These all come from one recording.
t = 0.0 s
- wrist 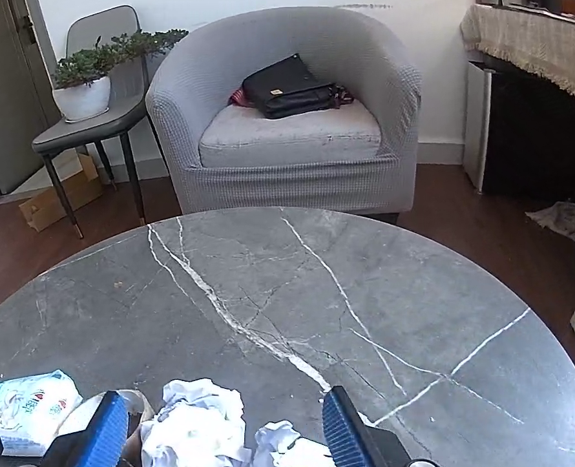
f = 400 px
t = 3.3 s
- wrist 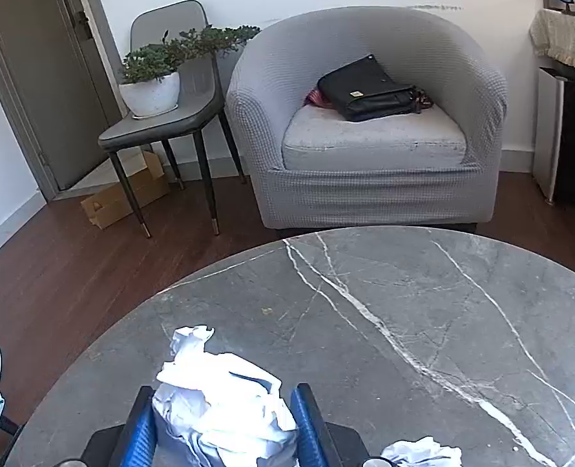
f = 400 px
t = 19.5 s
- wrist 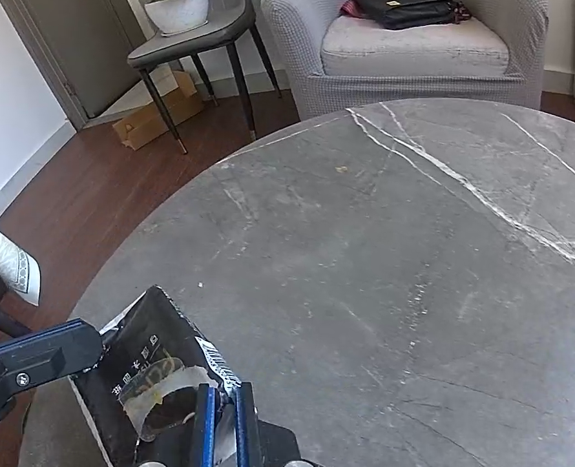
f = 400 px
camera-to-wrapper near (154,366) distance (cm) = 13
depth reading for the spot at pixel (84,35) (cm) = 201
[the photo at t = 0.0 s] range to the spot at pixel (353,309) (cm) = 26
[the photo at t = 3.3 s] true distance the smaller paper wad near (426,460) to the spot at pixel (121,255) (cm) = 142
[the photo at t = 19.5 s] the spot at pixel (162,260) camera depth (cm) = 24
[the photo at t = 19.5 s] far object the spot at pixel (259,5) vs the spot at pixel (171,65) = spot at pixel (171,65)
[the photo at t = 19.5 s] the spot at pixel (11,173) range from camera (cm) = 171
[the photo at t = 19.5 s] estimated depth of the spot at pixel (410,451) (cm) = 13
